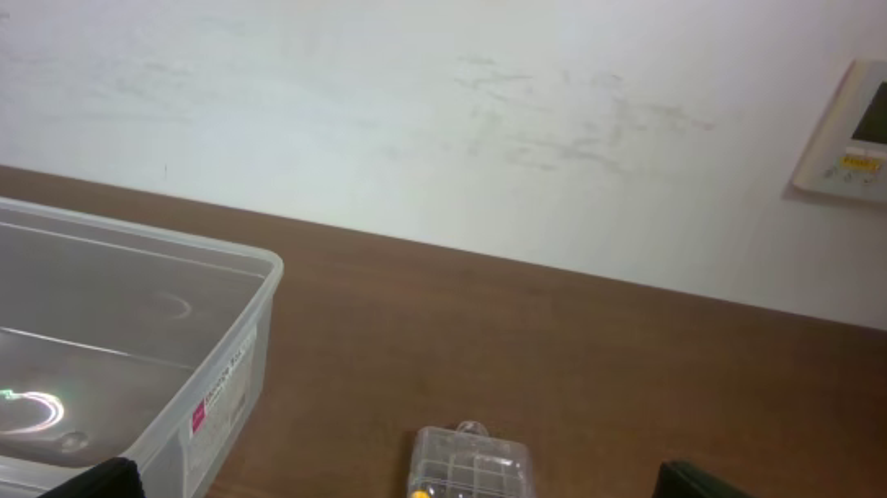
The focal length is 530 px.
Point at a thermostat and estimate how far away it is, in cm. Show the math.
Pixel: (871, 128)
Edges: (858, 196), (871, 63)
Apparent size = √((871 - 858)² + (196 - 63)²) = 134 px
Physical size ≈ 12.5 cm
Depth = focal length × physical size / apparent size = 530 × 12.5 / 134 = 49.4 cm
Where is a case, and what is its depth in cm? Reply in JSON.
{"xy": [471, 493], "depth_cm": 30.5}
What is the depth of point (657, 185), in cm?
56.2
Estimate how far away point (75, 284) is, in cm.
35.3
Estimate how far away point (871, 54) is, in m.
0.481
